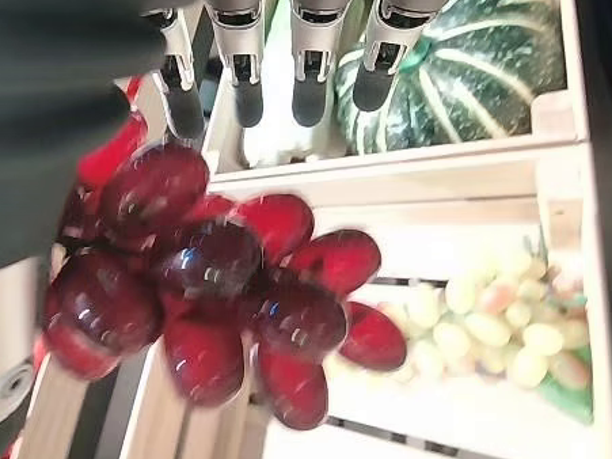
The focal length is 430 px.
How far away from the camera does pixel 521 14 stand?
0.36 m

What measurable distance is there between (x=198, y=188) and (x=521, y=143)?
0.926 ft

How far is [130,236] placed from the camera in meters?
0.10

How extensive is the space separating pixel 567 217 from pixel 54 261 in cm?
34.0

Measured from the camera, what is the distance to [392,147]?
0.40 metres

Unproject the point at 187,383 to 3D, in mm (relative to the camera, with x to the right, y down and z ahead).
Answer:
(-28, 37, 102)

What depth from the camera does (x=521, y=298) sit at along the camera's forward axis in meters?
0.35

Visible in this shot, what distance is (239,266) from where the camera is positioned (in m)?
0.10

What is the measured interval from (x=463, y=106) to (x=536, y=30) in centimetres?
7.8

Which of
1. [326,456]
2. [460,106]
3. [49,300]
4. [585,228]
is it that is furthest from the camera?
[326,456]

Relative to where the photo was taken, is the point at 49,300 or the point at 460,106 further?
the point at 460,106

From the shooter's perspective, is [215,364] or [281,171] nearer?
[215,364]

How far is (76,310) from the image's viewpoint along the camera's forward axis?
0.10 m

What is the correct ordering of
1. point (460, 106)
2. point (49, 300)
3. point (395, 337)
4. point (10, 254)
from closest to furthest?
point (10, 254) → point (49, 300) → point (395, 337) → point (460, 106)

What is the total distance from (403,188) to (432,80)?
0.10 metres

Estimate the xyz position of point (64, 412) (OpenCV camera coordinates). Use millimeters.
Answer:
(-217, 163, 379)

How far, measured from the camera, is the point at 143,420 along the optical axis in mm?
381

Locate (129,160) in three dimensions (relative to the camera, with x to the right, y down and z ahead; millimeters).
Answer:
(-44, -17, 104)

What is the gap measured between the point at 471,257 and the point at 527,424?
149mm

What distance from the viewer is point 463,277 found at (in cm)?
39.9

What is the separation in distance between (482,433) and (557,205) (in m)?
0.21

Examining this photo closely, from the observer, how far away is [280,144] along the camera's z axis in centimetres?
47.1

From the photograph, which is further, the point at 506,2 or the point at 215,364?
the point at 506,2
